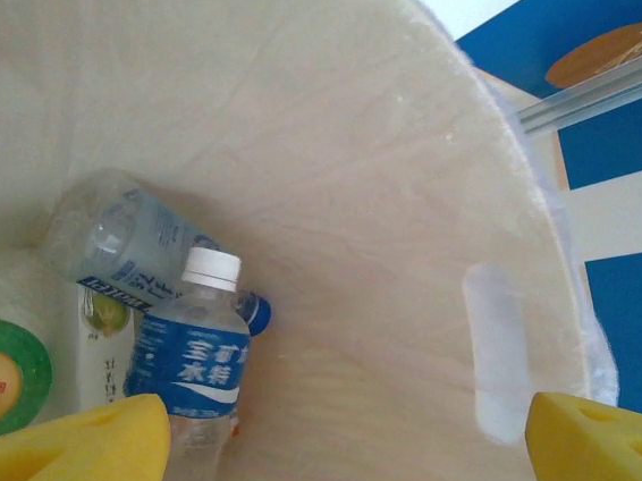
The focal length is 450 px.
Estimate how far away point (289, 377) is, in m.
0.34
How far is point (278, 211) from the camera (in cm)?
28.7
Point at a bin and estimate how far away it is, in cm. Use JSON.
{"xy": [307, 116], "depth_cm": 21.5}
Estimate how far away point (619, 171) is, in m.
0.62
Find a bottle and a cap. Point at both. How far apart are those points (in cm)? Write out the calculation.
Bottle: pixel (116, 241), depth ≈ 24.6 cm
Cap: pixel (209, 268), depth ≈ 24.7 cm
Gap in the image plane ≈ 5.4 cm
Depth gap = 24.7 - 24.6 = 0.1 cm
Straight-line distance = √(gap in the image plane² + depth gap²) = √(5.4² + 0.1²) = 5.4 cm
